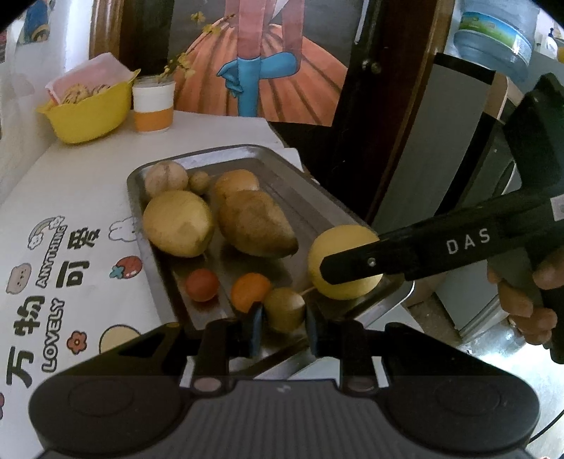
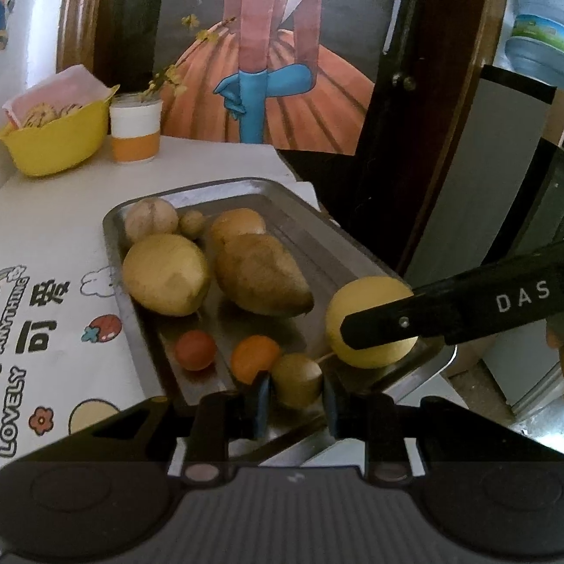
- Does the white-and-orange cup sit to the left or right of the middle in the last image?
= left
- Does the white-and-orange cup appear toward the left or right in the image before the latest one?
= left
